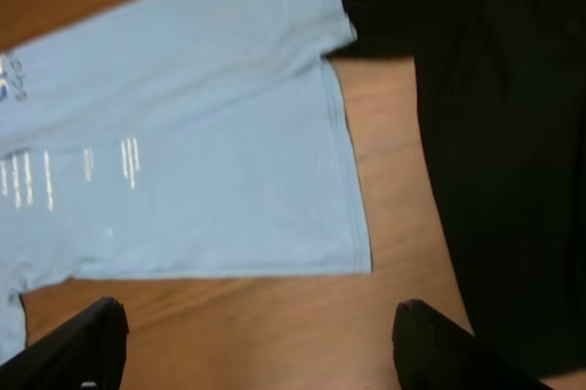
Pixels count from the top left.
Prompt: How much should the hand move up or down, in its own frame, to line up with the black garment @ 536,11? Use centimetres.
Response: 3.5 up

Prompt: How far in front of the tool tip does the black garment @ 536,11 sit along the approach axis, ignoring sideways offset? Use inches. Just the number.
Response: 13.7

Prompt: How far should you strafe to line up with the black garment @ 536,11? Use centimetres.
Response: 25.4 to the right

